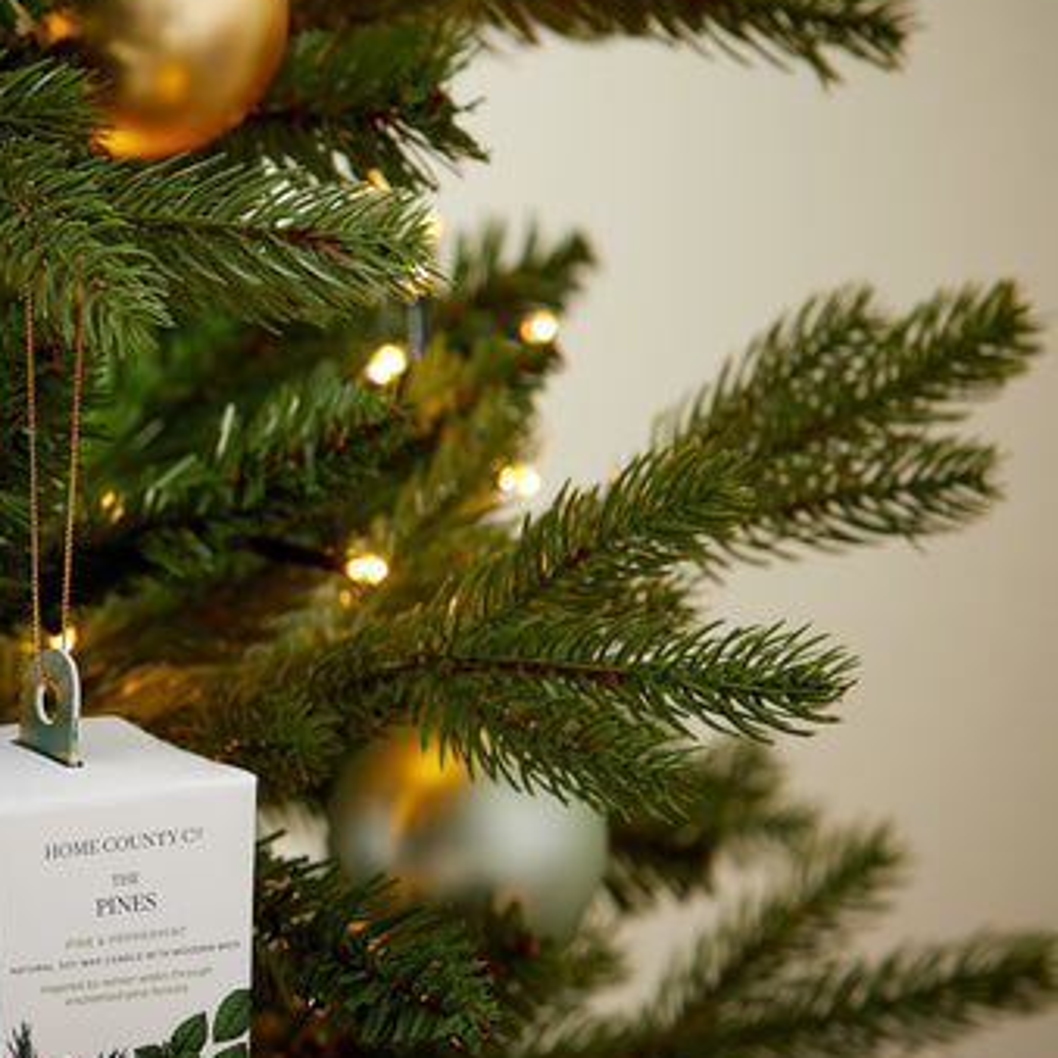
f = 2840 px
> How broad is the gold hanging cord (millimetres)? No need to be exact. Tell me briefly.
Approximately 10 mm.
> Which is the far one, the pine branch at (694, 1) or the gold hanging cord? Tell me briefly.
Probably the pine branch.
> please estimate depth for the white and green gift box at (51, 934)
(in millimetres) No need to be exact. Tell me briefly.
530 mm, roughly.
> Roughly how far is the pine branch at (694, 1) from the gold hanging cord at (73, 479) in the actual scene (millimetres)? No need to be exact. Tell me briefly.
approx 277 mm
